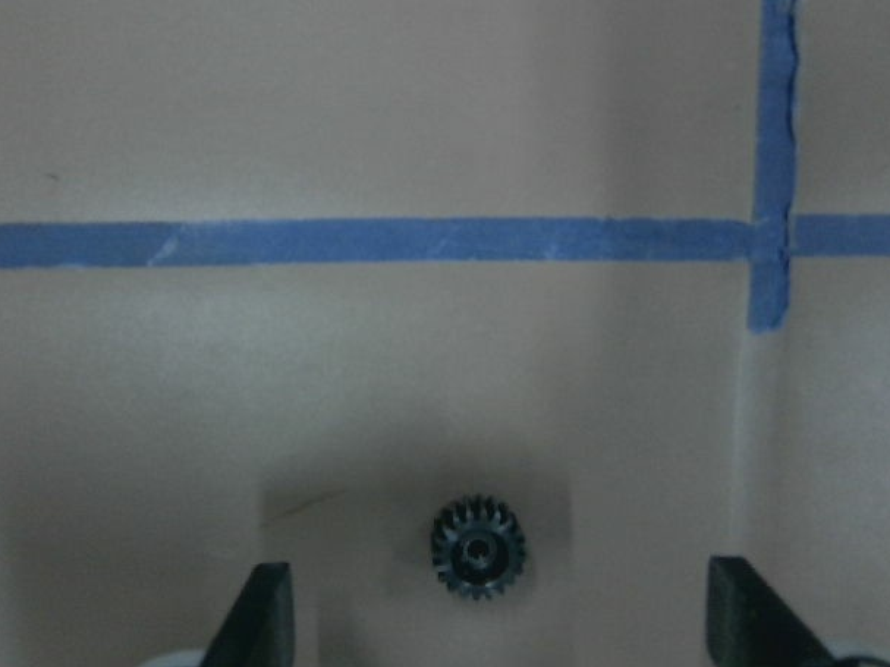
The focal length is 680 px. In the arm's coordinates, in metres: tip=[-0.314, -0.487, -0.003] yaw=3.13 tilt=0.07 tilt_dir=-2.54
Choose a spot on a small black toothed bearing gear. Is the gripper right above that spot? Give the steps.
Small black toothed bearing gear: at (478, 544)
Where the gripper would land: (495, 574)
Error right in the image: about -0.004 m
Error up in the image: about 0.007 m
Image right, in the arm's axes = (cos(yaw), sin(yaw)) = (cos(3.13), sin(3.13)) = (-1.000, 0.012)
Image up, in the arm's axes = (-sin(yaw), cos(yaw)) = (-0.012, -1.000)
Move = error right * image right + error up * image up = -0.004 * (-1.000, 0.012) + 0.007 * (-0.012, -1.000) = (0.004, -0.007) m
Goal = tip + move = (-0.314, -0.487) + (0.004, -0.007) = (-0.310, -0.494) m
Distance to move = sqrt(0.004^2 + (-0.007)^2) = 0.008 m
Lined up (within 0.02 m)? 0.008 < 0.02, so yes
